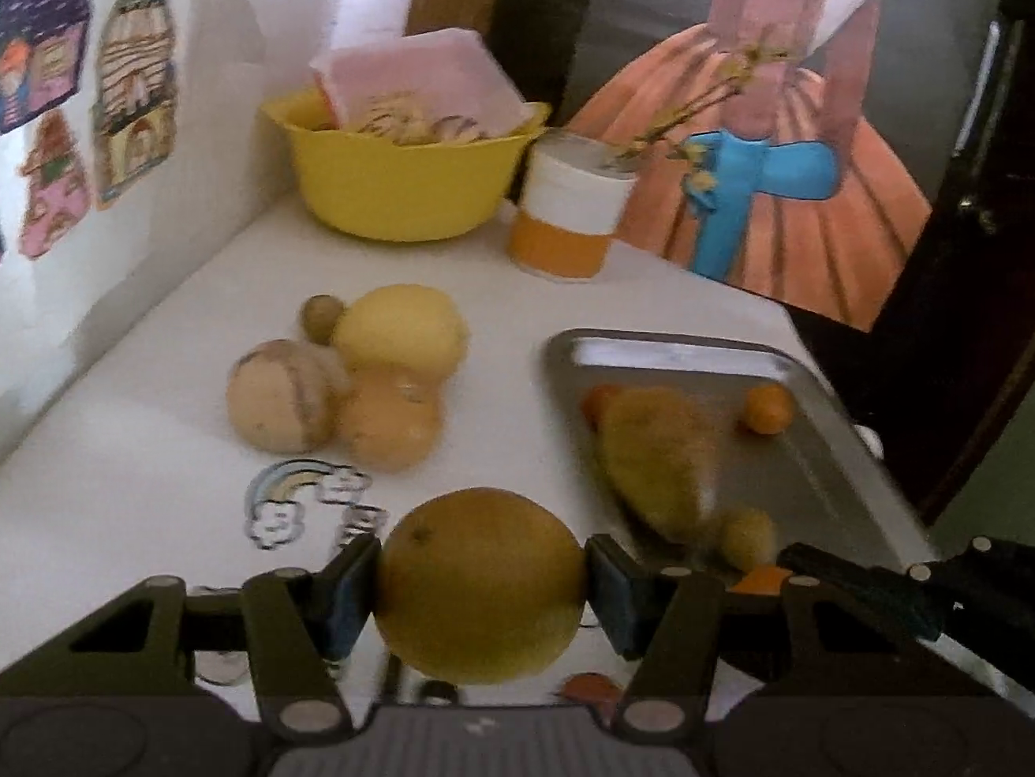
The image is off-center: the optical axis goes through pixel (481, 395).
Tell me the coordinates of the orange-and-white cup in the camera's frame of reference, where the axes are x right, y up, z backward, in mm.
(64, 140, -407)

